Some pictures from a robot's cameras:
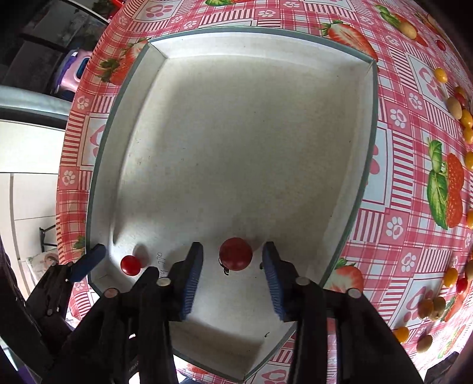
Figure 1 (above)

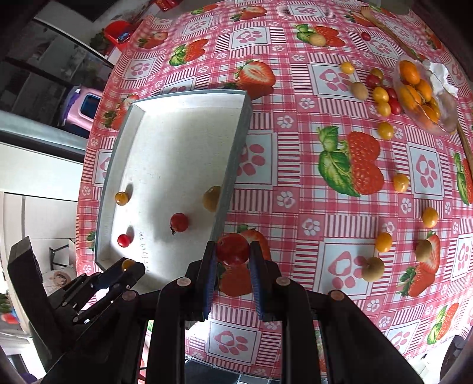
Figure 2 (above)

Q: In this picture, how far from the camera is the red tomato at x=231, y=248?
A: 11.1 cm
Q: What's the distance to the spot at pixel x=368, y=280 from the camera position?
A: 13.9 cm
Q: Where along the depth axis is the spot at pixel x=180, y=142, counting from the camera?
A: 23.8 cm
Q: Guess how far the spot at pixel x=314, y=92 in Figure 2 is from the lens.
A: 18.8 cm
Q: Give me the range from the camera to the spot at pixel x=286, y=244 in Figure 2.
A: 18.8 cm
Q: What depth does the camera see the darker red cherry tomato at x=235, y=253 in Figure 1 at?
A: 11.3 cm
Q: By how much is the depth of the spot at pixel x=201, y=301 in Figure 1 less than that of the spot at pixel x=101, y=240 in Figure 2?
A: 10.9 cm
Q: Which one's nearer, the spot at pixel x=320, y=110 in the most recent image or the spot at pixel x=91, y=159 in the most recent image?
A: The spot at pixel x=320, y=110 in the most recent image
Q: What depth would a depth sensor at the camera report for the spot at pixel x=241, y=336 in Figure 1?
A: 13.8 cm
